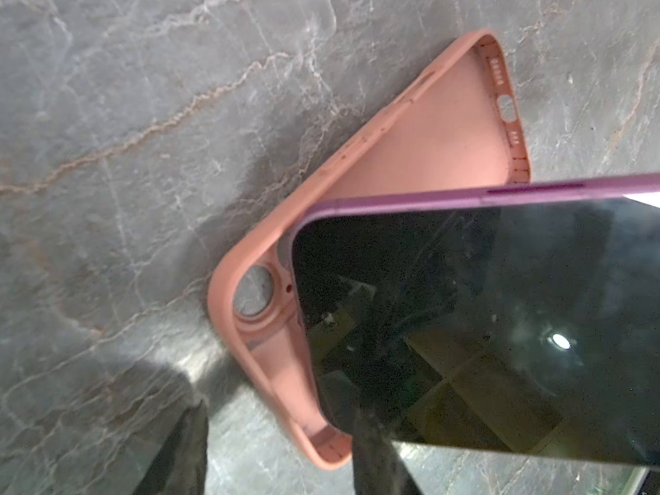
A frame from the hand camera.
In the camera image, does the purple phone fail to be on the gripper's right? -> No
To get closer to the purple phone, which way should the gripper slide sideways in the camera's view, left or right? -> Right
To move the salmon-pink phone case located at (444,140) toward the frame edge it is already nearest, should the wrist yaw left or right? -> Left
